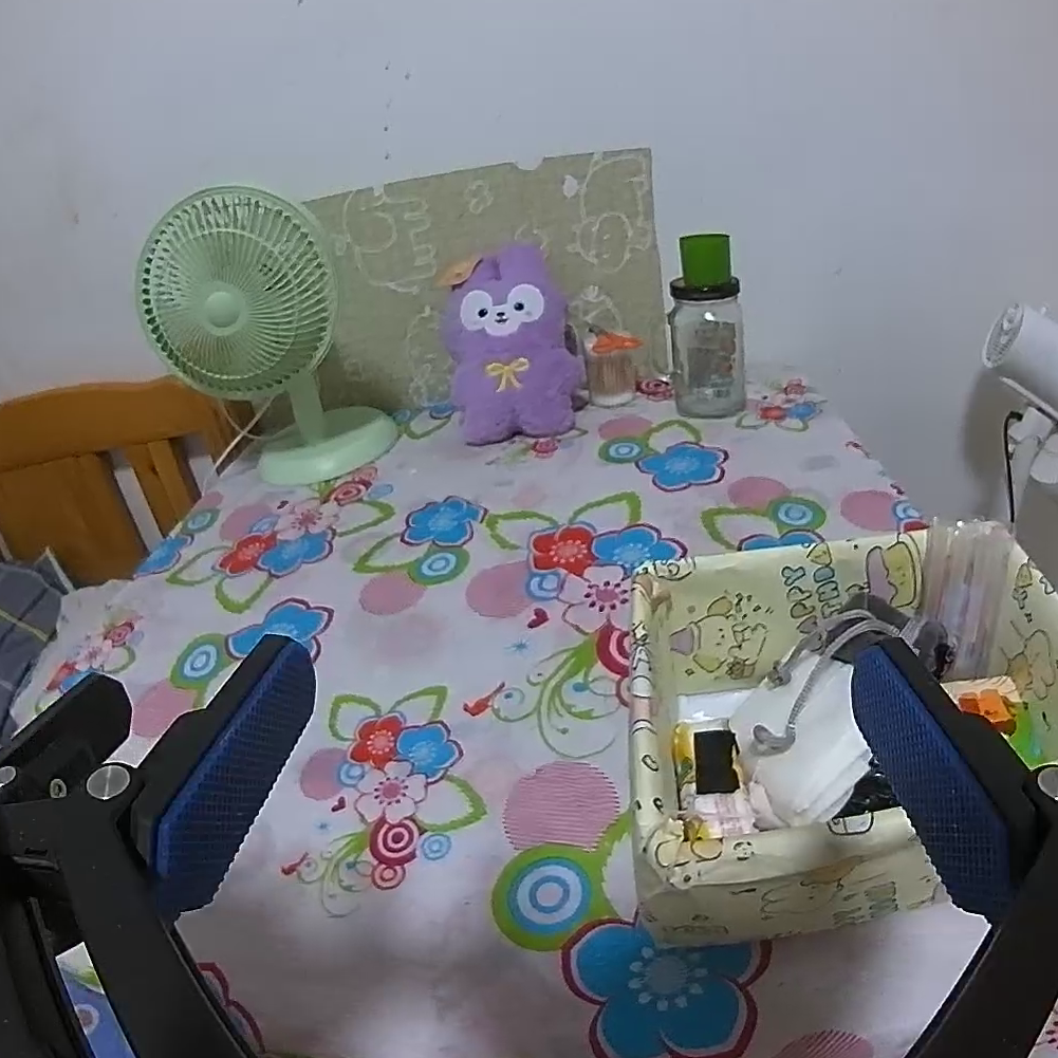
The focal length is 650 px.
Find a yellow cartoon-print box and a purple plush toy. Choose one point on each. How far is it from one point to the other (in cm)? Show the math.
Yellow cartoon-print box: at (712, 622), depth ≈ 30.5 cm
Purple plush toy: at (513, 378), depth ≈ 65.8 cm
Offset across the image ≈ 20.8 cm
Depth offset = 65.8 − 30.5 = 35.3 cm
Straight-line distance = √(offset across the image² + depth offset²) = √(20.8² + 35.3²) = 41.0 cm
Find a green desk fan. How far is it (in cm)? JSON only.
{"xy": [237, 302], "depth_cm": 51.8}
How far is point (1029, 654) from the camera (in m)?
0.237
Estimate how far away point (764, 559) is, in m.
0.293
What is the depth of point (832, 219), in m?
0.715
